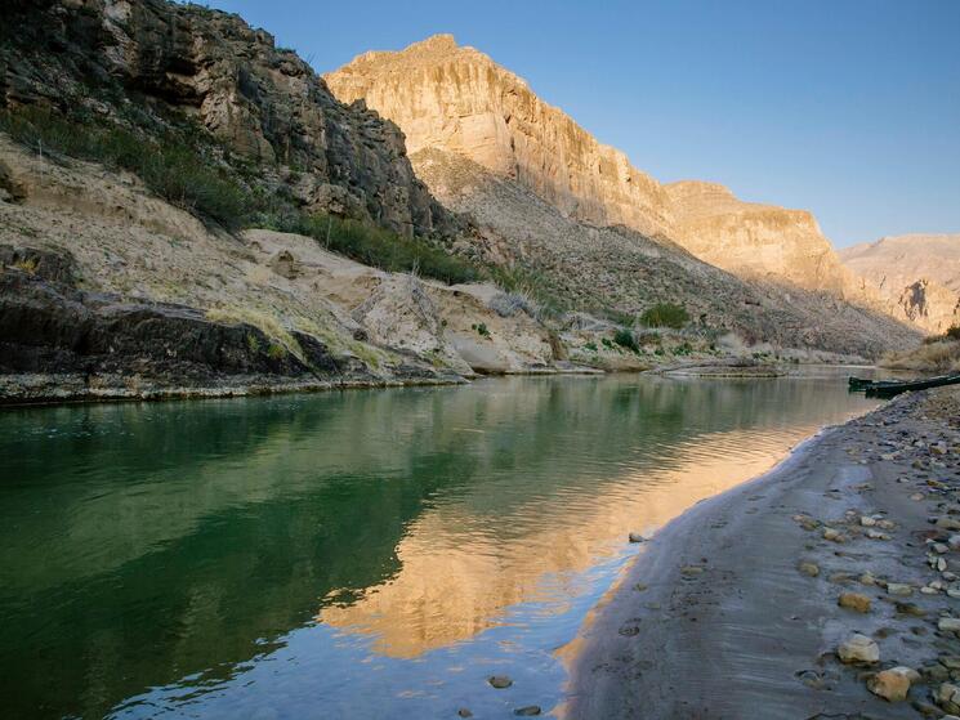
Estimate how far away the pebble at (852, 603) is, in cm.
452.0
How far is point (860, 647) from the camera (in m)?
3.746
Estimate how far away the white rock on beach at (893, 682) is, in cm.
336.9
